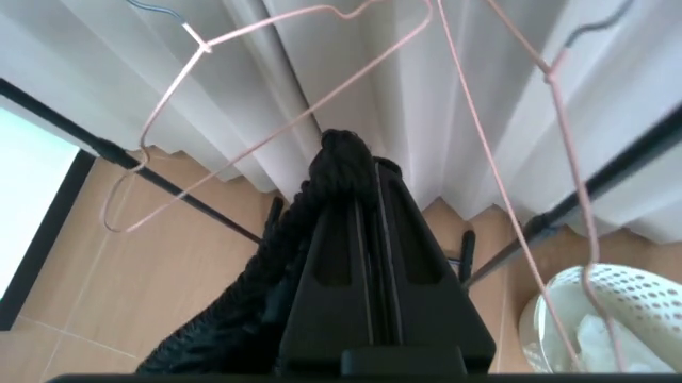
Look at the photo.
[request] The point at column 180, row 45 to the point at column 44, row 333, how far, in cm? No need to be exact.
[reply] 155 cm
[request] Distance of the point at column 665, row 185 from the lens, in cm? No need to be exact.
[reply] 77 cm
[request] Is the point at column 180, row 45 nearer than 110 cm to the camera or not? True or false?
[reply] true
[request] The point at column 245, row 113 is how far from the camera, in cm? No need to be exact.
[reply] 87 cm
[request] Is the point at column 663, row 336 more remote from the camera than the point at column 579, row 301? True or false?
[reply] false
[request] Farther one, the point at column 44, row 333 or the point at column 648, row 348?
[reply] the point at column 44, row 333
